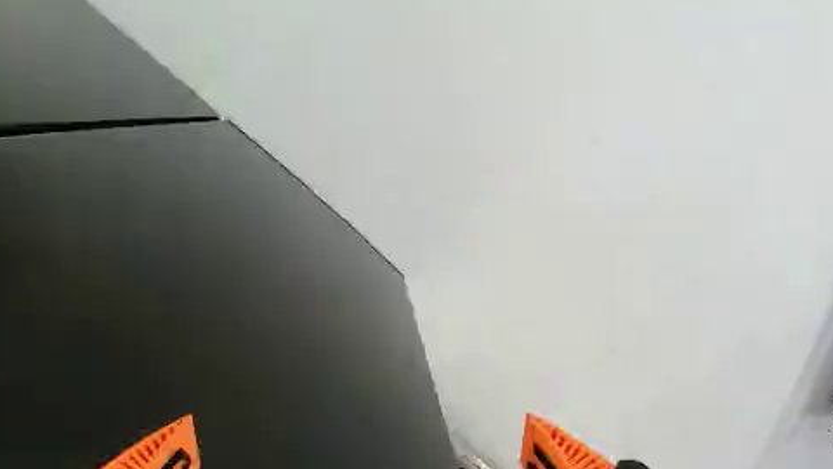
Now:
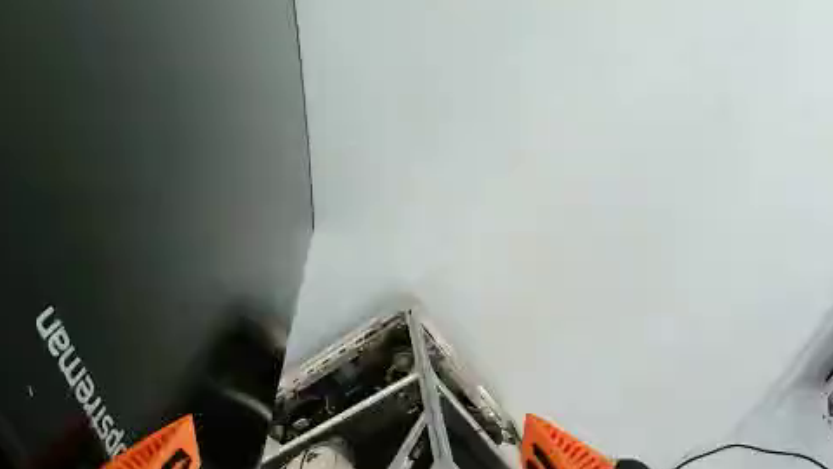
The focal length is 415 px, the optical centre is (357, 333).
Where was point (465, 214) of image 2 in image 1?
[426, 305]
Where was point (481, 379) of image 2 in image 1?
[475, 448]
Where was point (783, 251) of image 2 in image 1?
[743, 295]
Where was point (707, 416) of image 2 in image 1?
[716, 458]
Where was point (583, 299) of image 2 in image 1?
[556, 364]
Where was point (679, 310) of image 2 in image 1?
[654, 362]
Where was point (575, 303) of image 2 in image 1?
[548, 368]
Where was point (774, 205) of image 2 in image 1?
[720, 257]
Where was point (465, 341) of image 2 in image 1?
[452, 414]
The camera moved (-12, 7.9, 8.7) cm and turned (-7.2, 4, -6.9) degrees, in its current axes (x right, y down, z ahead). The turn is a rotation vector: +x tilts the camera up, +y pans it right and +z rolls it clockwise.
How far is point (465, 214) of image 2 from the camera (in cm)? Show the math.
Match in image 1: (426, 305)
Lens distortion: small
With the camera's turn undone = (426, 305) rotated by (7.2, -4, 6.9) degrees = (403, 259)
Parallax in x = 403 - 465 = -62 px
Pixels from centre = 403 - 357 = 46 px
Depth = (focal length × move right - pixels from centre × move ahead) / parallax = (415 × (-12) - 46 × 8.7) / (-62) = (-4980 - 400.2) / (-62) = -5380.2 / (-62) = 86.8 cm
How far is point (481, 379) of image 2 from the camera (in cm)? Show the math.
Match in image 1: (475, 448)
Lens distortion: small
With the camera's turn undone = (475, 448) rotated by (7.2, -4, 6.9) degrees = (431, 403)
Parallax in x = 431 - 481 = -50 px
Pixels from centre = 431 - 357 = 74 px
Depth = (focal length × move right - pixels from centre × move ahead) / parallax = (415 × (-12) - 74 × 8.7) / (-50) = (-4980 - 643.8) / (-50) = -5623.8 / (-50) = 112.5 cm
